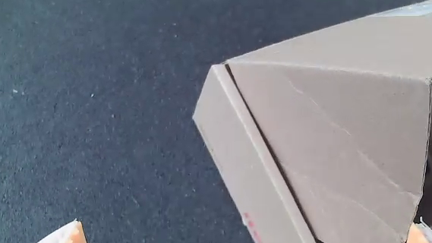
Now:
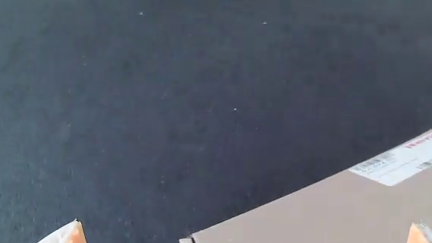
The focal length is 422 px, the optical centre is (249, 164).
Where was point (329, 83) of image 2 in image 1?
out of view
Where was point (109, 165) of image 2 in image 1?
[122, 6]
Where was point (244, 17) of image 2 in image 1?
out of view
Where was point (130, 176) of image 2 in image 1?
[142, 16]
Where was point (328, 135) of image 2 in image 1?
[335, 5]
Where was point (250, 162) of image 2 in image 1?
[262, 14]
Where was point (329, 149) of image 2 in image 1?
[336, 16]
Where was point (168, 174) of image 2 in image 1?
[182, 16]
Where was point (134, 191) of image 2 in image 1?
[146, 29]
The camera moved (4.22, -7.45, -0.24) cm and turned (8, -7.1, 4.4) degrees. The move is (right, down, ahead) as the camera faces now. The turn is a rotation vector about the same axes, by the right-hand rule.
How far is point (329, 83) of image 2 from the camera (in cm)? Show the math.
Same point in image 1: out of view, so can't triangulate
Depth ≈ 36.3 cm
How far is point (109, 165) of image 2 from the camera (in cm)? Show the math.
Same point in image 1: (122, 6)
Lens distortion: too large to triangulate
Depth ≈ 31.7 cm
